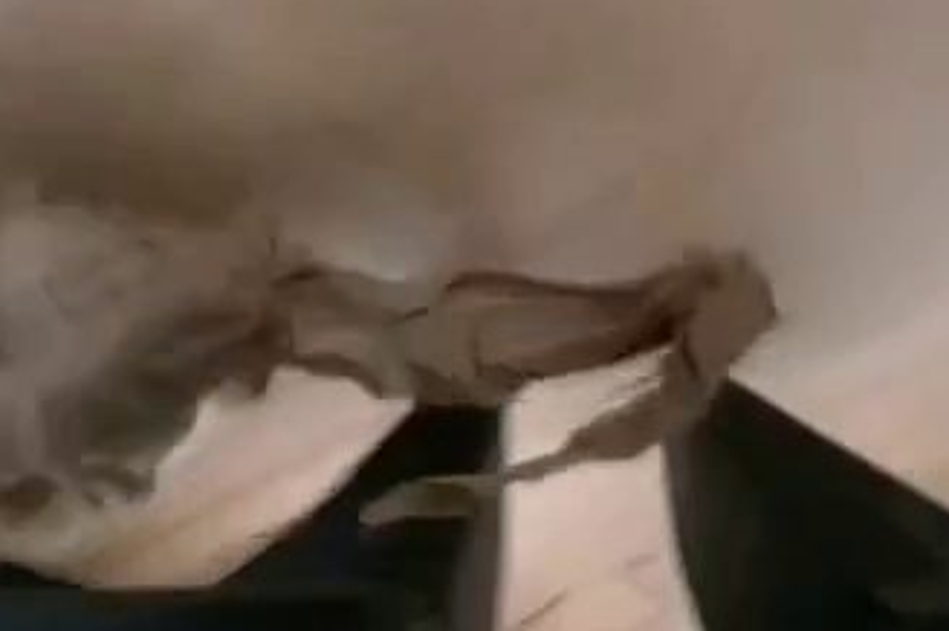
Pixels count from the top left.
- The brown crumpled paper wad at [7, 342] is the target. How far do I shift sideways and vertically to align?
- left by 6.0 cm; up by 1.3 cm
